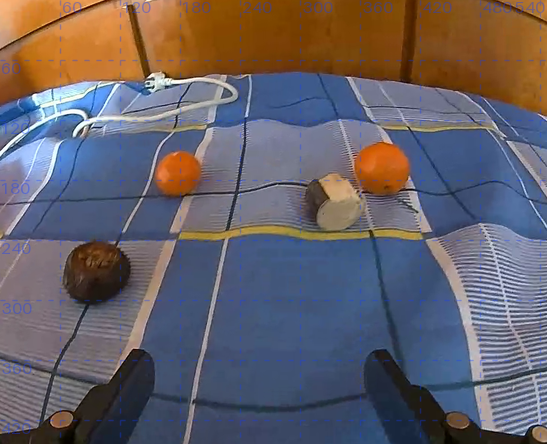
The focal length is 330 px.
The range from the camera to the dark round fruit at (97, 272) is 16.3 cm.
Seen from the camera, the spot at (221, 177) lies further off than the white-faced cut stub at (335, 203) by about 6.5 cm.
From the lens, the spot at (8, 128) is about 42.6 cm away.
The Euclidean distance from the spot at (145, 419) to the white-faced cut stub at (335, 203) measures 15.3 cm.
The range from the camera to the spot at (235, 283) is 17.6 cm.
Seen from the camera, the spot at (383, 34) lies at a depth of 39.7 cm.
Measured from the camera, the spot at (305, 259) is 18.7 cm away.
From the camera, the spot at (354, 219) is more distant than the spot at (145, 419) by 8.7 cm.
